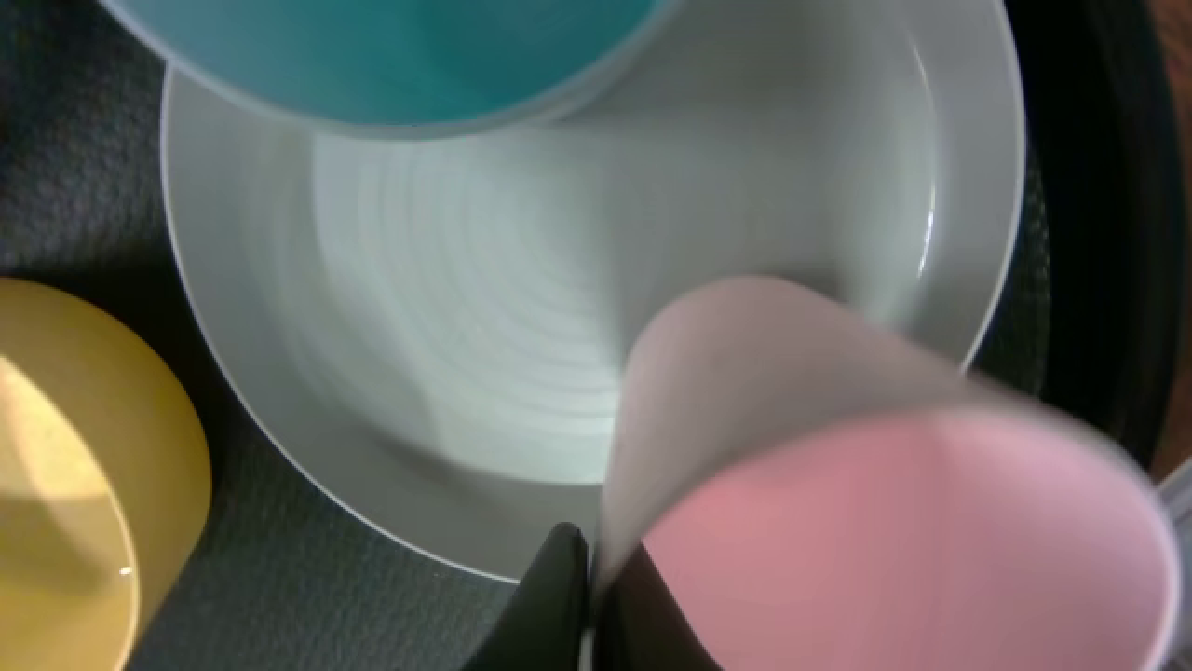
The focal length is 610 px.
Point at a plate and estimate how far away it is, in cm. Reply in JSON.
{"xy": [433, 280], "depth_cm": 15.7}
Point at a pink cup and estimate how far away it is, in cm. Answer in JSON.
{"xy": [891, 522], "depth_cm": 14.1}
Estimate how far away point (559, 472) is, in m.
0.170
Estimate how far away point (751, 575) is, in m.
0.141
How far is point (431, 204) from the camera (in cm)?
15.2
